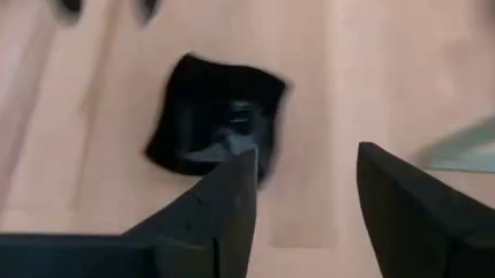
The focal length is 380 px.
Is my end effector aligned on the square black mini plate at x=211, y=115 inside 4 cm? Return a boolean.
false
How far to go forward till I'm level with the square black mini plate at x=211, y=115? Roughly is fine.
Something like 7 in.
